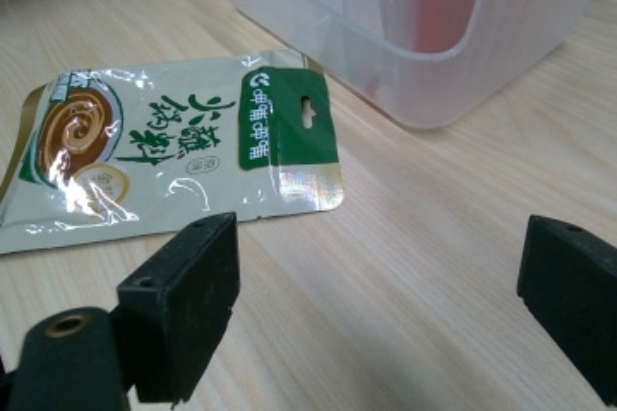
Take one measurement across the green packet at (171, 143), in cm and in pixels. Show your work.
True size: about 17.7 cm
Edges: (8, 167), (332, 121)
Apparent size = sqrt((332 - 8)^2 + (167 - 121)^2) = 327 px
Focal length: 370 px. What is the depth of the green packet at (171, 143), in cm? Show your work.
Depth = focal length * true size / apparent size = 370 * 17.7 / 327 = 20.0 cm
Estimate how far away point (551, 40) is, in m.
0.204
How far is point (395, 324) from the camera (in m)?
0.141
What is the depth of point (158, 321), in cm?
6.3
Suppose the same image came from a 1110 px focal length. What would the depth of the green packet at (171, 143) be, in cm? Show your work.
Depth = focal length * true size / apparent size = 1110 * 17.7 / 327 = 60.1 cm
